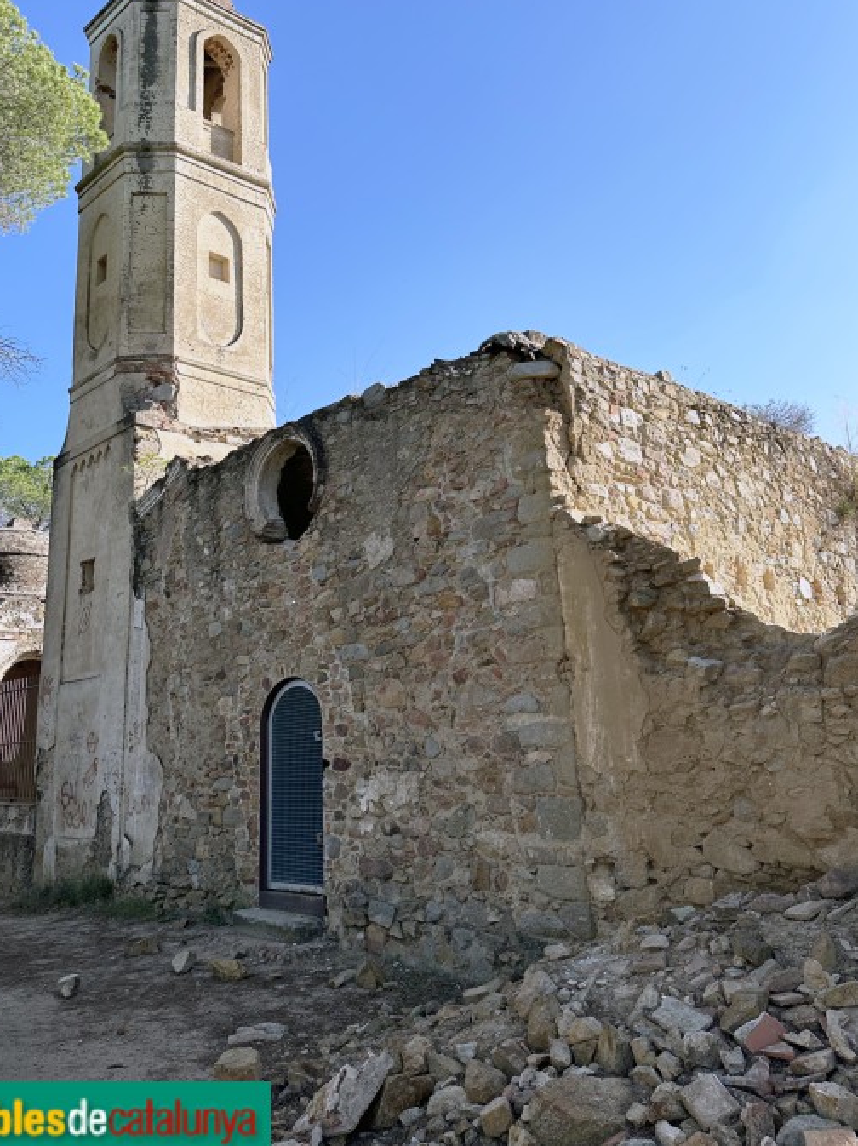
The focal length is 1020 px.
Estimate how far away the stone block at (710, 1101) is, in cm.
349.6
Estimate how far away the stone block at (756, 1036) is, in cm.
380.1
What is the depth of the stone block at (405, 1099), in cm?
420.7
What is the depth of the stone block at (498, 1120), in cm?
386.1
